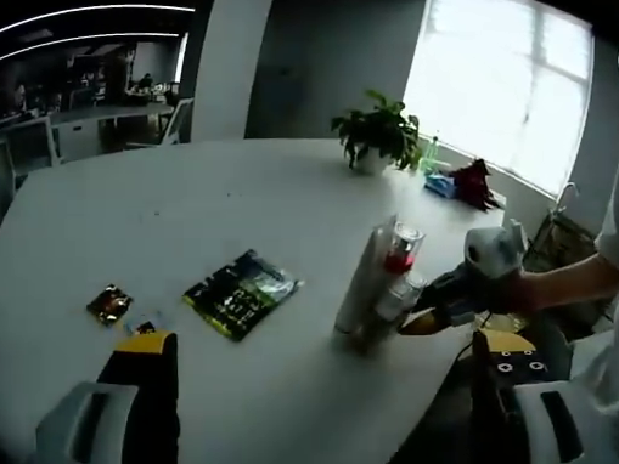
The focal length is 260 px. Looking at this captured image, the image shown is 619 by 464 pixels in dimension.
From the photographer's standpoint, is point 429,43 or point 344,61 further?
point 344,61

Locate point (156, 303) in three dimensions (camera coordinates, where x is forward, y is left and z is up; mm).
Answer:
(313, 222, -105)

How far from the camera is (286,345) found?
30.8 cm

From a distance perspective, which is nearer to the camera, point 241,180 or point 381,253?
point 381,253

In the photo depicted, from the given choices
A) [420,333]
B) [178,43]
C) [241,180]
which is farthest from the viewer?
[178,43]

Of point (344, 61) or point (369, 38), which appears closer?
point (369, 38)

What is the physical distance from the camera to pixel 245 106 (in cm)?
275.6

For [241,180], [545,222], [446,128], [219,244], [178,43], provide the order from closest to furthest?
1. [219,244]
2. [241,180]
3. [545,222]
4. [446,128]
5. [178,43]

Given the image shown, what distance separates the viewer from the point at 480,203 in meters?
1.00

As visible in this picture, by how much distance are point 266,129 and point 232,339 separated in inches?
140.79

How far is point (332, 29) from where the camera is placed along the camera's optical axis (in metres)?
2.34

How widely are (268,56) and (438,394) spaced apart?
4.02 meters

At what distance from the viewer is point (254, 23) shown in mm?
2151

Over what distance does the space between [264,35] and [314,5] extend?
97.8 cm

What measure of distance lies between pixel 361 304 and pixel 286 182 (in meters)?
0.59

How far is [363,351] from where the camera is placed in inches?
12.48

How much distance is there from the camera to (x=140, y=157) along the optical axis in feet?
2.58

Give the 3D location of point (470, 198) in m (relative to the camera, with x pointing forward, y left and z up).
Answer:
(1.019, -0.745, 0.148)

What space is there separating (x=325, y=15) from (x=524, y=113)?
254.7cm

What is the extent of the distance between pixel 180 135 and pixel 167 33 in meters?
4.15

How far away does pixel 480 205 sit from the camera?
1.01 m

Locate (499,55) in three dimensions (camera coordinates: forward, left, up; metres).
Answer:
(1.381, -1.665, 1.551)

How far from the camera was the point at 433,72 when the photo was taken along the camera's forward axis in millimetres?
1897
